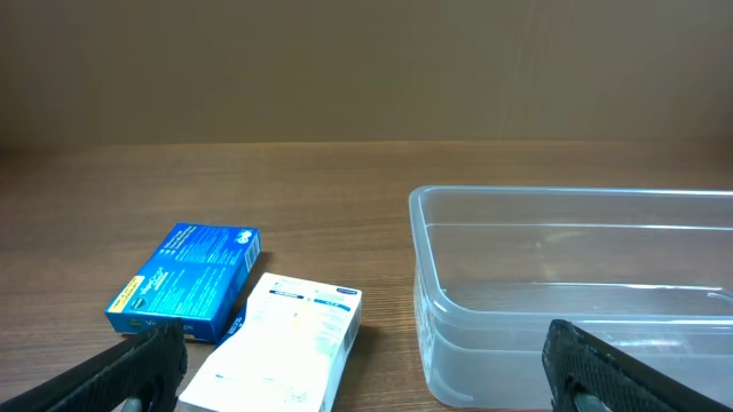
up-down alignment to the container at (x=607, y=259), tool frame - down by 11.6 centimeters
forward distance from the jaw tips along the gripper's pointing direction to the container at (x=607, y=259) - 20.7 centimeters
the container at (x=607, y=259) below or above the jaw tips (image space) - above
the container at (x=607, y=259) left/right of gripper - right
